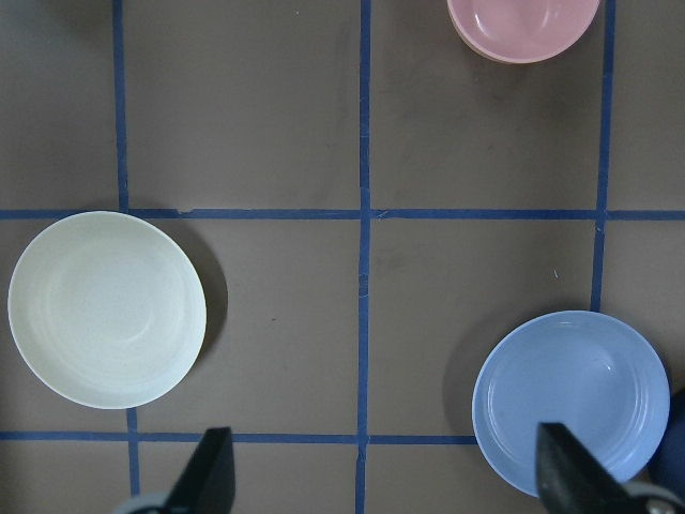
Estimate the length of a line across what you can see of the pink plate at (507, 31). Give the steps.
Physical span ≈ 11.1 cm
Edge pixels: (457, 31), (583, 31)
Span in pixels = 583 - 457 = 126 px
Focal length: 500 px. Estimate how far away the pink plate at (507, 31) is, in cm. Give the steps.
Depth = focal length × physical span / span in pixels = 500 × 11.1 / 126 = 44.0 cm
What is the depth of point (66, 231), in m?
0.493
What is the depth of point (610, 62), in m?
0.486
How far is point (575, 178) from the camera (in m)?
0.499
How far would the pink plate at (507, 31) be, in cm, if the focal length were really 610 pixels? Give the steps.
Depth = focal length × physical span / span in pixels = 610 × 11.1 / 126 = 53.7 cm
